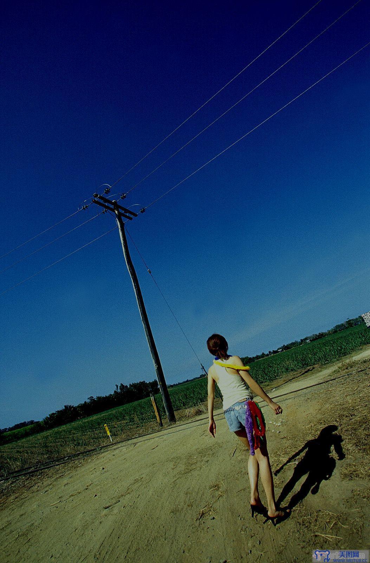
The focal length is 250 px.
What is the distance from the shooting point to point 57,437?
2286 centimetres

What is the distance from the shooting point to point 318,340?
78.8 meters

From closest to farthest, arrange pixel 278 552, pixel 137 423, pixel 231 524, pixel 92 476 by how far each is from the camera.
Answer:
pixel 278 552
pixel 231 524
pixel 92 476
pixel 137 423

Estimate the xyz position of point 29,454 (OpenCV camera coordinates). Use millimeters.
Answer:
(-8657, 9647, 14055)

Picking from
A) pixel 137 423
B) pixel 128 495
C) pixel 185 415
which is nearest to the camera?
pixel 128 495

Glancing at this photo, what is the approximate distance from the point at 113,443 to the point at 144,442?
2289mm

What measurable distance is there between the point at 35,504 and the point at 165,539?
4432mm

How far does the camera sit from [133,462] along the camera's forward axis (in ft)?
21.5

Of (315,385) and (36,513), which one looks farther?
(315,385)

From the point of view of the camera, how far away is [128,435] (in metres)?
11.2

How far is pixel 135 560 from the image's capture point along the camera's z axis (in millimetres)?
2869

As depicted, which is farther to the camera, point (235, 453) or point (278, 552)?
point (235, 453)

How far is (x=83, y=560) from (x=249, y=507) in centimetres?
218

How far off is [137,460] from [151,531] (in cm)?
370

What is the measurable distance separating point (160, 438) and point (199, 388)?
996 inches

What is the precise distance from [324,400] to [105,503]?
5282 mm

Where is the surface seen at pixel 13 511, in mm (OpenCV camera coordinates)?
(-3794, 5083, 5590)

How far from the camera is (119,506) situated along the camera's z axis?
4.28 meters

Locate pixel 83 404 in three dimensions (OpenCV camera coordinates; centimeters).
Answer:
(-2746, 3312, 6819)

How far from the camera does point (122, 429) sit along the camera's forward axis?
14.1 metres

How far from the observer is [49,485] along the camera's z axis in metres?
6.83

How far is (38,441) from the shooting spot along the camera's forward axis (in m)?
24.8

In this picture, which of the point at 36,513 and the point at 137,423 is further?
the point at 137,423
